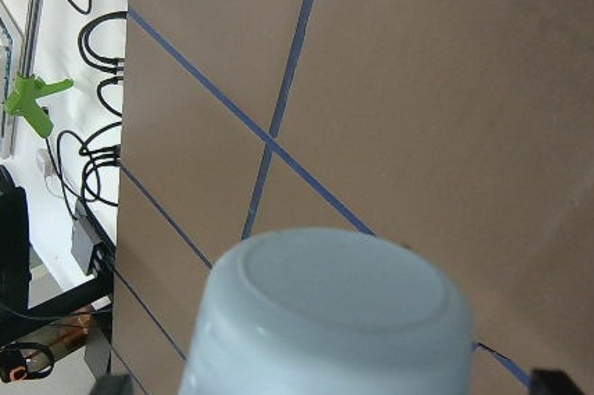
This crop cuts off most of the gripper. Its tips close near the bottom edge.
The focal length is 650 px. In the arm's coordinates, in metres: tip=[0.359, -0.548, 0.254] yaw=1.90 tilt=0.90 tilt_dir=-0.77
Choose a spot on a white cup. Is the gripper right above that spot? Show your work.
White cup: pixel (326, 374)
Where the gripper would land: (326, 385)
Gap right in the picture ≈ 0.006 m
Gap up in the picture ≈ 0.012 m
Picture right, in the arm's axes = (cos(yaw), sin(yaw)) = (cos(1.90), sin(1.90)) = (-0.323, 0.946)
Picture up, in the arm's axes = (-sin(yaw), cos(yaw)) = (-0.946, -0.323)
Move = gap right × picture right + gap up × picture up = 0.006 × (-0.323, 0.946) + 0.012 × (-0.946, -0.323) = (-0.013, 0.002) m
Target = tip + move = (0.359, -0.548) + (-0.013, 0.002) = (0.346, -0.546) m
Length of the move = √((-0.013)² + 0.002²) = 0.013 m
Lined up (within 0.02 m)? 0.013 < 0.02, so yes
